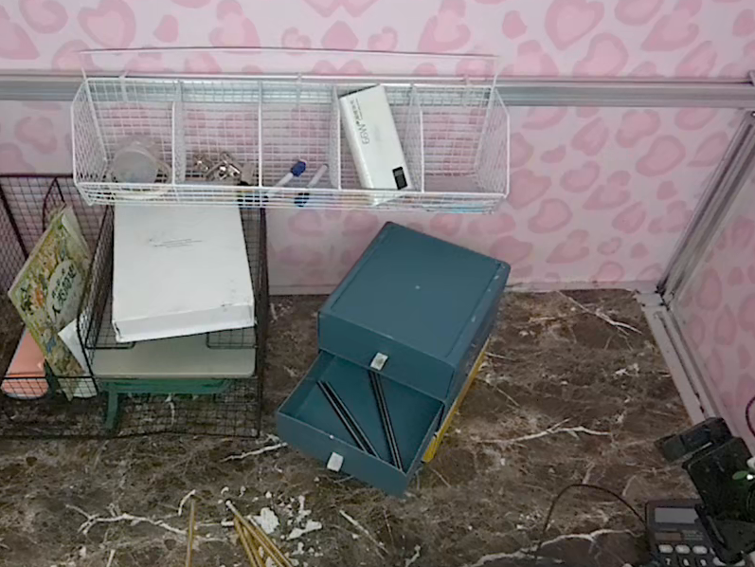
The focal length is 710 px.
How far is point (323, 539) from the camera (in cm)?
94.4
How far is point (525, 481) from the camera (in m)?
0.996
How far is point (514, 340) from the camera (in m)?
1.166
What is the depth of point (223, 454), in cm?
102.6
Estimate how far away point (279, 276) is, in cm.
123.7
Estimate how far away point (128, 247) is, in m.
0.952
